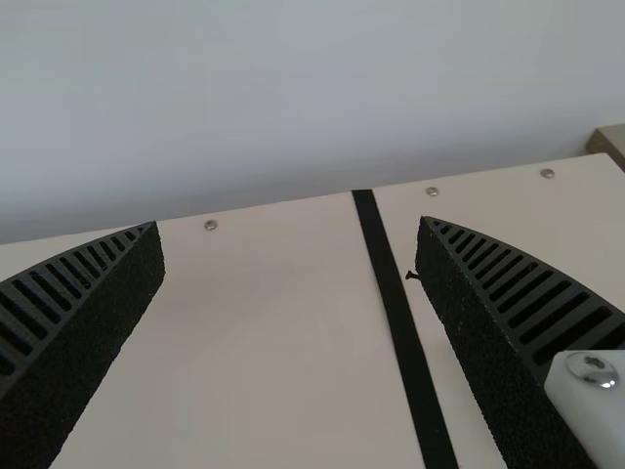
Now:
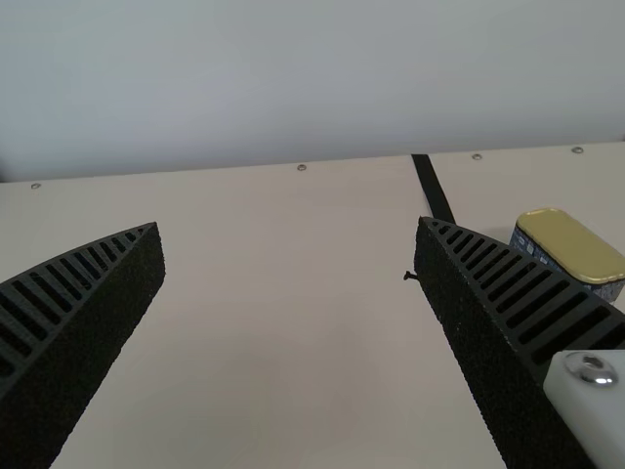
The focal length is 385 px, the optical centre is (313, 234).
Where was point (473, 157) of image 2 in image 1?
[427, 193]
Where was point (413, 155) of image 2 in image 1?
[354, 192]
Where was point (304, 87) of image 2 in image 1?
[196, 111]
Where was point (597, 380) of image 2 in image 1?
on the gripper
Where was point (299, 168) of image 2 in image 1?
[206, 226]
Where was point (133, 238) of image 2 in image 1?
on the gripper
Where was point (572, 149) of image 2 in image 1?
[541, 173]
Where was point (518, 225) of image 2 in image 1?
hidden
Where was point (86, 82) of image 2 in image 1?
out of view
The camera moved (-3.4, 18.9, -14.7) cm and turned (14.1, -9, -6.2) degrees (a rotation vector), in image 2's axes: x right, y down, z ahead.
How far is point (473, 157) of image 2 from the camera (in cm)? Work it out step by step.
Match in image 1: (427, 193)
Lens distortion: small
With the camera's turn undone = (427, 193) rotated by (-14.1, 9, 6.2) degrees = (497, 306)
Disparity in y = 306 - 157 = 149 px
Pixels from centre = 306 - 234 = 72 px
Depth = (focal length * move down - pixels from centre * move ahead) / disparity = (385 * 18.9 - 72 * (-14.7)) / 149 = (7276.5 - (-1058.4)) / 149 = 8334.9 / 149 = 55.9 cm
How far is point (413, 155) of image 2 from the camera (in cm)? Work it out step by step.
Match in image 1: (354, 192)
Lens distortion: small
With the camera's turn undone = (354, 192) rotated by (-14.1, 9, 6.2) degrees = (417, 296)
Disparity in y = 296 - 155 = 141 px
Pixels from centre = 296 - 234 = 62 px
Depth = (focal length * move down - pixels from centre * move ahead) / disparity = (385 * 18.9 - 62 * (-14.7)) / 141 = (7276.5 - (-911.4)) / 141 = 8187.9 / 141 = 58.1 cm
